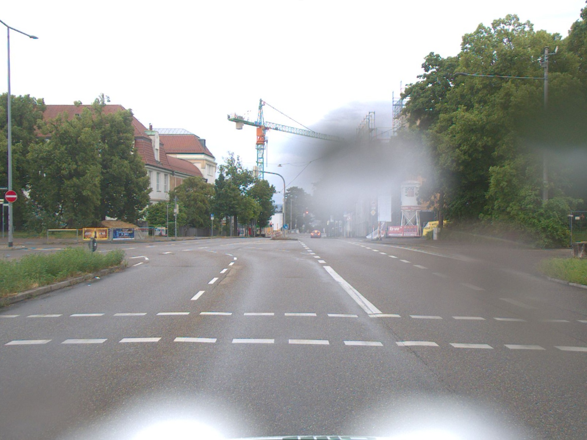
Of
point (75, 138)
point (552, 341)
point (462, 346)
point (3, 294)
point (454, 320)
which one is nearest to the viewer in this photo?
point (462, 346)

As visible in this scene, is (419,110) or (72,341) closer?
(72,341)

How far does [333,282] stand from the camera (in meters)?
14.7

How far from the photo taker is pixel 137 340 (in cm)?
746

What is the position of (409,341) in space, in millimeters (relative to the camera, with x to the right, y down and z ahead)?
(1495, 1495, 7624)

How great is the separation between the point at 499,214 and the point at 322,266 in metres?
20.5

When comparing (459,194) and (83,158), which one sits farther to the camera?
(83,158)

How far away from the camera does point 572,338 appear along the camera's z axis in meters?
8.12

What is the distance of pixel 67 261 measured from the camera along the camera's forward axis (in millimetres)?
14971

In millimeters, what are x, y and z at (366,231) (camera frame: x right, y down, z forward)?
(8953, 1291, 72764)

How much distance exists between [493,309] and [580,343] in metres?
2.95

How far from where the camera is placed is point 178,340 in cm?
746

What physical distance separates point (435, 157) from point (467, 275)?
81.9ft

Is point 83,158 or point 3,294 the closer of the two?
point 3,294

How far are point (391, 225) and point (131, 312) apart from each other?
207 feet

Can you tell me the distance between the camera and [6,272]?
39.9ft

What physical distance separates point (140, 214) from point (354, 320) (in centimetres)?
5770

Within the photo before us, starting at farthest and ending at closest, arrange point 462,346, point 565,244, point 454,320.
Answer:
point 565,244, point 454,320, point 462,346

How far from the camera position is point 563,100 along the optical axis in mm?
36706

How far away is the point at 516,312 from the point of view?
1056cm

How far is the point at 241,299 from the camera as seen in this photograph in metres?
11.5

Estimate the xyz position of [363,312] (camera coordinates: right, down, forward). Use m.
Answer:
(1.20, 1.51, 10.11)

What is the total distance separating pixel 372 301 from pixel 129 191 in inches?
2090
